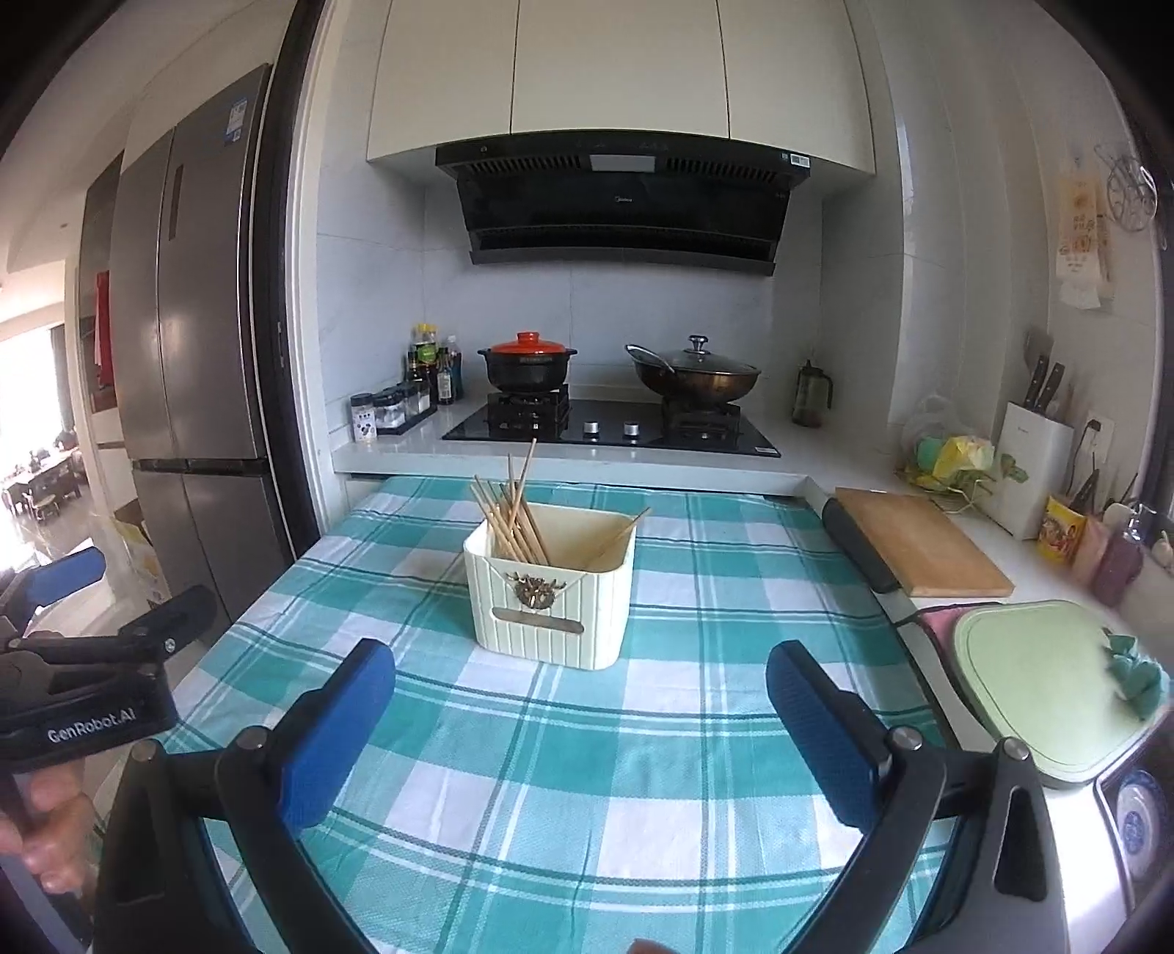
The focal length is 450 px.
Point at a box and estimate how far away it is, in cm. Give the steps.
Location: (564, 614)
Edges: (468, 576), (630, 593)
Size in pixels = sqrt((630 - 468)^2 + (593 - 576)^2) = 163 px
Actual size: about 16.1 cm
Depth = focal length * actual size / size in pixels = 450 * 16.1 / 163 = 44.4 cm
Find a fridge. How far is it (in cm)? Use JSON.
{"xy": [210, 468], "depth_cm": 92.3}
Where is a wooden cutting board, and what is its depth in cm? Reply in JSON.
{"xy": [915, 538], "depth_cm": 54.4}
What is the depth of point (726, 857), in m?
0.256
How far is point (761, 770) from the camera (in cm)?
32.9
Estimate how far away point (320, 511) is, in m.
0.917
